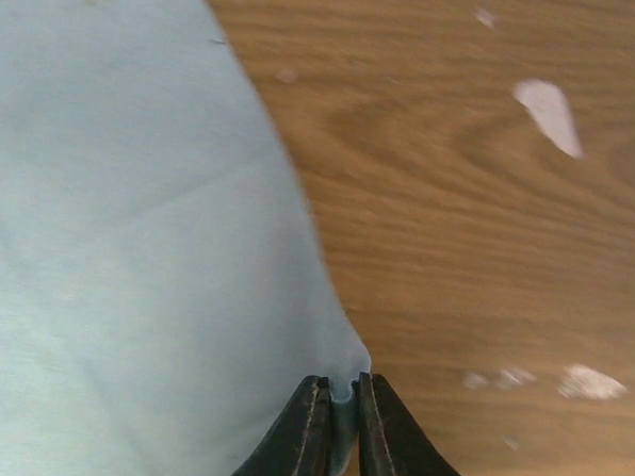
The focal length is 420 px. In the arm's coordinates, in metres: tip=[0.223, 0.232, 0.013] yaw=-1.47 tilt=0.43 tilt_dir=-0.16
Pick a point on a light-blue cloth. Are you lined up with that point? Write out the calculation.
Light-blue cloth: pixel (168, 304)
Where the gripper would land: (344, 400)
Offset right in the picture ≈ -0.039 m
Offset up in the picture ≈ 0.023 m
Picture right, in the arm's axes = (cos(yaw), sin(yaw)) = (cos(-1.47), sin(-1.47)) = (0.101, -0.995)
Picture up, in the arm's axes = (-sin(yaw), cos(yaw)) = (0.995, 0.101)
Move = offset right × picture right + offset up × picture up = -0.039 × (0.101, -0.995) + 0.023 × (0.995, 0.101) = (0.019, 0.041) m
Goal = tip + move = (0.223, 0.232) + (0.019, 0.041) = (0.242, 0.273) m
Length of the move = √(0.019² + 0.041²) = 0.045 m
Lined up (within 0.02 m)? 0.045 ≥ 0.02, so no
